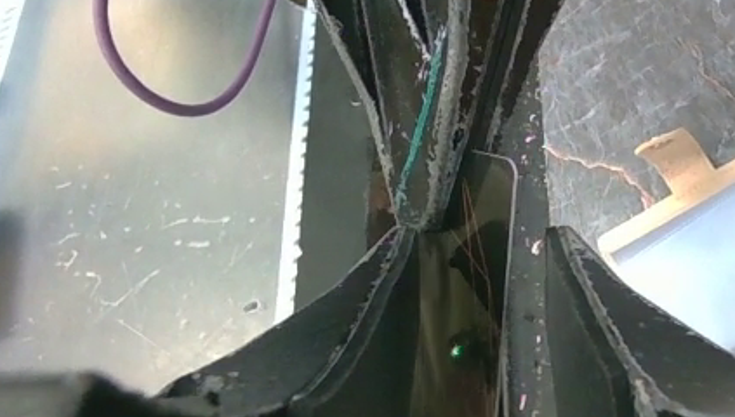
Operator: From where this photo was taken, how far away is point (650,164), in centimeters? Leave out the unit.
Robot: 33.4
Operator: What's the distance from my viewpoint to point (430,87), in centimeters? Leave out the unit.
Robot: 14.2
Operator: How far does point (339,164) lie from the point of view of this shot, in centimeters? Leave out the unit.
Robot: 44.0
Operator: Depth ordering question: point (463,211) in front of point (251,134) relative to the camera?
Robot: yep
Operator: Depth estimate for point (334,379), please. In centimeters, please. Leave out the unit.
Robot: 7.8
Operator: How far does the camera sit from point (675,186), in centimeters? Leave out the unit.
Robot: 32.0
